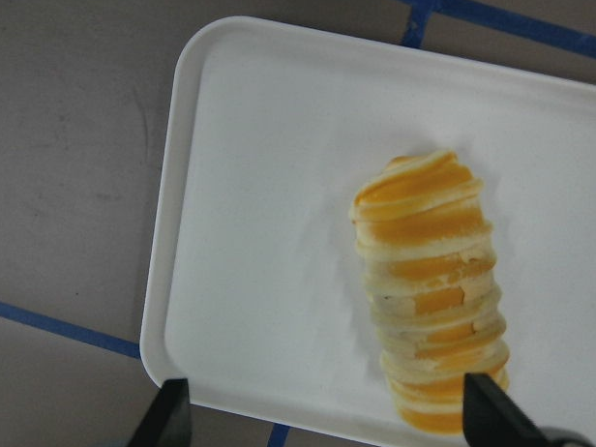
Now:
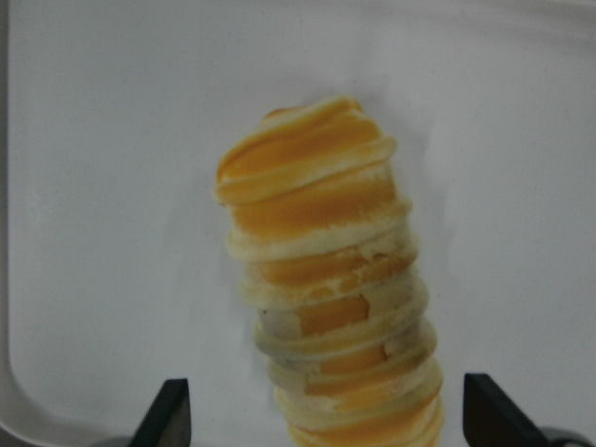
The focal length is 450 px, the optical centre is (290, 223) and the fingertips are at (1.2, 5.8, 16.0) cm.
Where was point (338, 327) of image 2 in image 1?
[442, 309]
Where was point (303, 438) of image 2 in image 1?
[406, 393]
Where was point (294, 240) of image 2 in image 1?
[417, 247]
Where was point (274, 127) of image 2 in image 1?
[405, 170]
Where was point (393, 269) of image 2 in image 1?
[482, 269]
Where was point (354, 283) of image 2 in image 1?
[457, 278]
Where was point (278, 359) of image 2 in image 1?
[392, 333]
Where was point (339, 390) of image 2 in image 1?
[440, 354]
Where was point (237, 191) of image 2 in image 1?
[378, 212]
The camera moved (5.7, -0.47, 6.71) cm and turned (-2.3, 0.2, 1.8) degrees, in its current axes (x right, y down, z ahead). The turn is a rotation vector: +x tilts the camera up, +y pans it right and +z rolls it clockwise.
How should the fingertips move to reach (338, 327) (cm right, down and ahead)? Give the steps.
Match in image 1: (442, 309)
Lens distortion: small
Corrected for the turn = (442, 309) rotated by (2.3, -0.2, -1.8) degrees = (442, 286)
Parallax in x = 442 - 338 = 104 px
Pixels from centre = 442 - 290 = 152 px
Depth = (focal length * move right - pixels from centre * move ahead) / parallax = (450 * 5.7 - 152 * 6.71) / 104 = (2565 - 1019.92) / 104 = 1545.08 / 104 = 14.9 cm
Right of the camera = (x - centre x) * depth / focal length = (338 - 290) * 14.9 / 450 = 1.6 cm
Down from the camera = (y - centre y) * depth / focal length = (327 - 223) * 14.9 / 450 = 3.4 cm
Offset = (right, down, depth) - fingertips = (1.6, 3.4, 14.9) - (1.2, 5.8, 16.0) = (0.4, -2.4, -1.1) cm
Between the fingers? no
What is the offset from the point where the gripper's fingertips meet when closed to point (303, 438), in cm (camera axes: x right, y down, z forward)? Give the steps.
Match in image 1: (406, 393)
Lens distortion: small
Corrected for the turn = (406, 393) rotated by (2.3, -0.2, -1.8) degrees = (408, 369)
Parallax in x = 408 - 303 = 105 px
Pixels from centre = 408 - 290 = 118 px
Depth = (focal length * move right - pixels from centre * move ahead) / parallax = (450 * 5.7 - 118 * 6.71) / 105 = (2565 - 791.78) / 105 = 1773.22 / 105 = 16.9 cm
Right of the camera = (x - centre x) * depth / focal length = (303 - 290) * 16.9 / 450 = 0.5 cm
Down from the camera = (y - centre y) * depth / focal length = (438 - 223) * 16.9 / 450 = 8.1 cm
Offset = (right, down, depth) - fingertips = (0.5, 8.1, 16.9) - (1.2, 5.8, 16.0) = (-0.7, 2.3, 0.9) cm
Between the fingers? no
